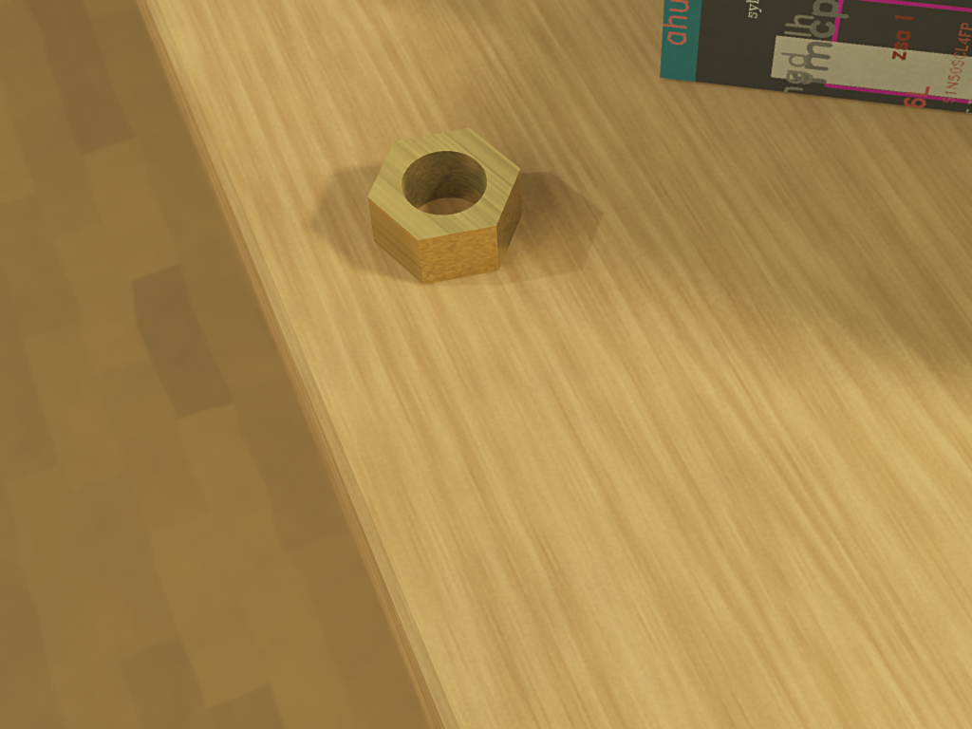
I want to know how far the nut located at (444,177) is from the camera. Report lengths in centimetres.
=> About 33.5 cm.
The point at (274,507) vs the point at (487,330), which is nearer the lens?
=> The point at (487,330).
Camera distance of the point at (936,21) (centimetres)?
=> About 32.9 cm.
distance camera the point at (485,229)
Report lengths in centimetres.
=> About 31.7 cm.
What distance is the point at (397,112) from the camera at (centimetres)?
=> About 35.4 cm.
